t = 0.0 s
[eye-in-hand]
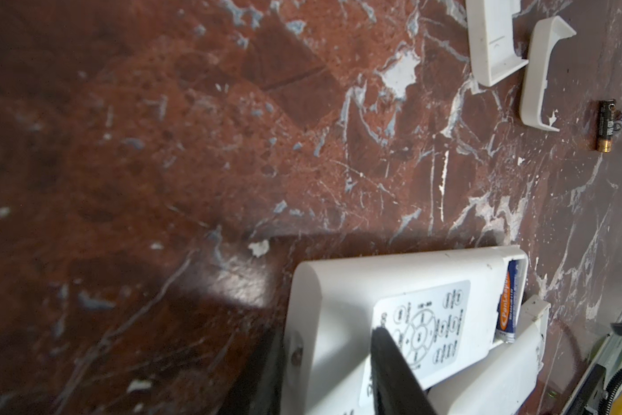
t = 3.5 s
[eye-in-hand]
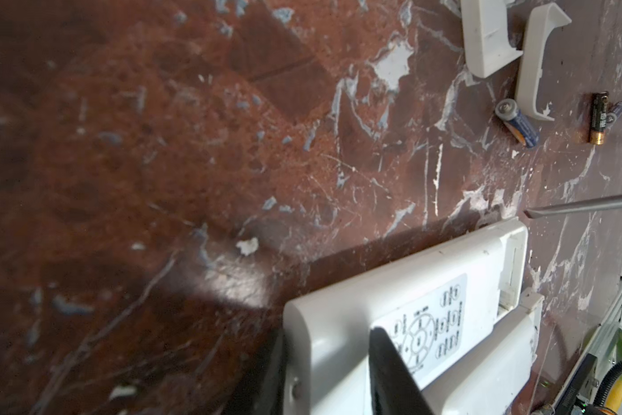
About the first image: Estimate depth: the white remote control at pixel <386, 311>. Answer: 10.0 centimeters
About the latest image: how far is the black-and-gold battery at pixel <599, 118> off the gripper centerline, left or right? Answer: Right 24.2 centimeters
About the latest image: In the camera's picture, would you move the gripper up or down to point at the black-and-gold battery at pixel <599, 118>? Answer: Up
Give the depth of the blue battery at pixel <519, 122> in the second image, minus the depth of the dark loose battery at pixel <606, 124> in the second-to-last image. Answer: -9.9 centimeters
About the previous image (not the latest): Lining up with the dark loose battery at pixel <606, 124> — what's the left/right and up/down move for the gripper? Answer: Right 24.8 centimeters, up 0.6 centimeters
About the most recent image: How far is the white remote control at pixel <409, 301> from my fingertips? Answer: 3.4 centimeters
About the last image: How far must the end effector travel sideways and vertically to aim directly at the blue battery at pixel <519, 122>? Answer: Right 10.7 centimeters, up 3.7 centimeters
